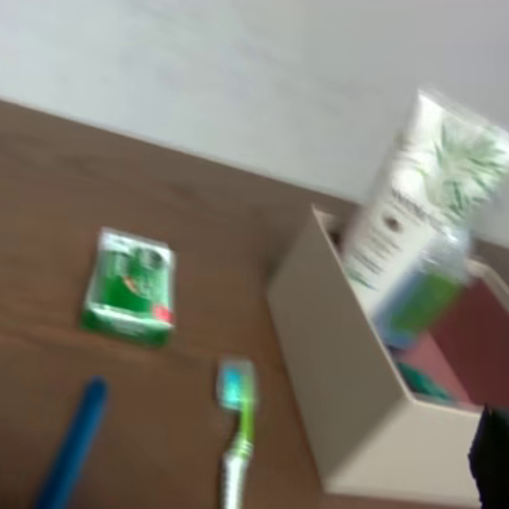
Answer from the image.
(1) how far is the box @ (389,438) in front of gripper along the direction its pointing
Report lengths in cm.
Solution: 13.5 centimeters in the pointing direction.
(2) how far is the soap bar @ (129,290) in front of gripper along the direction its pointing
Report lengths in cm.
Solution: 22.6 centimeters in the pointing direction.
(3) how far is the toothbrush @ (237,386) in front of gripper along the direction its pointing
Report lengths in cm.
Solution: 19.8 centimeters in the pointing direction.
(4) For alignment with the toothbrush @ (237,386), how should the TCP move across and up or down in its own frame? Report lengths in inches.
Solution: The in-plane displacement from the gripper axis to the toothbrush @ (237,386) amounts to 0.4 inches to the right and 6.2 inches down.
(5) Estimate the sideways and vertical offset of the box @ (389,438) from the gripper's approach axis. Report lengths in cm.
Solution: The in-plane displacement from the gripper axis to the box @ (389,438) amounts to 9.3 centimeters to the right and 13.9 centimeters down.
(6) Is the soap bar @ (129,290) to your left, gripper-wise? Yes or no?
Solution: yes
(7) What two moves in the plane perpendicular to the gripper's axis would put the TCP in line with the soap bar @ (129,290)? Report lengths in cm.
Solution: To center the soap bar @ (129,290) on the tool axis, the gripper moves 6.2 centimeters to the left and 9.8 centimeters down.
